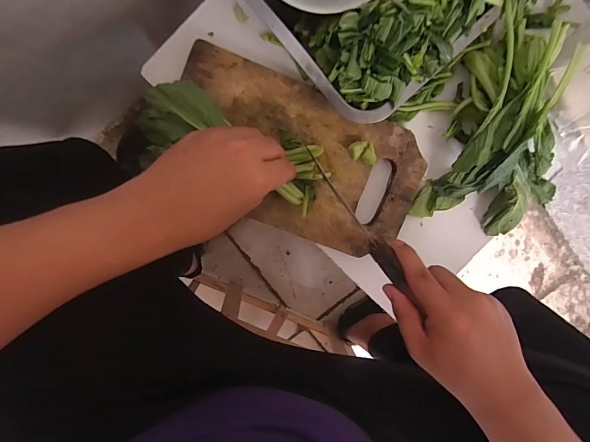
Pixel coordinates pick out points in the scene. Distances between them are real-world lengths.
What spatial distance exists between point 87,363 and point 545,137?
1.861ft

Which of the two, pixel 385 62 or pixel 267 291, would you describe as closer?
pixel 385 62

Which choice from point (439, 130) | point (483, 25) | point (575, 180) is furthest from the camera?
point (575, 180)

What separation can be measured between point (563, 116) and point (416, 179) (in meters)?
0.160

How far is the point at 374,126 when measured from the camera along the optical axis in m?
0.393

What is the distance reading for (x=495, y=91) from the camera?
1.228 feet

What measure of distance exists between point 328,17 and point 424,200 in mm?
223

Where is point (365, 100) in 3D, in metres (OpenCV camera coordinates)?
(0.072, -0.124, 0.367)

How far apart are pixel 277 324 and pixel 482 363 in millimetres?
496

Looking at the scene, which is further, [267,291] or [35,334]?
[267,291]

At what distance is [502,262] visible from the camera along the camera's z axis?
0.819 meters

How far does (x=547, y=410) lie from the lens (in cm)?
30.9

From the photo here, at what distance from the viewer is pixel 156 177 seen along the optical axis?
27.8 centimetres

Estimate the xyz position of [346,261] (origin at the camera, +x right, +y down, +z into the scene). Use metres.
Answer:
(0.062, 0.049, 0.426)

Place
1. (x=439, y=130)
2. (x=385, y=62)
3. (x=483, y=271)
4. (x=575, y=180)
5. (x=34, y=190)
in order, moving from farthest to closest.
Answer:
(x=483, y=271), (x=575, y=180), (x=34, y=190), (x=439, y=130), (x=385, y=62)

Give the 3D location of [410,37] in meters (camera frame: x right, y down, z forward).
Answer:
(0.107, -0.170, 0.331)

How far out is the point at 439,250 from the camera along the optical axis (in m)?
0.441

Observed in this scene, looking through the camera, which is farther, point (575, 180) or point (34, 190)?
point (575, 180)

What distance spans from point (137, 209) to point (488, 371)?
30.9 cm

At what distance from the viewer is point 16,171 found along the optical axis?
1.656ft

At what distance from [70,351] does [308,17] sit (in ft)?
1.445

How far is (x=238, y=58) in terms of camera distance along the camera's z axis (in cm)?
36.9

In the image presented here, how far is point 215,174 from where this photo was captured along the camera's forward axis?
279 mm
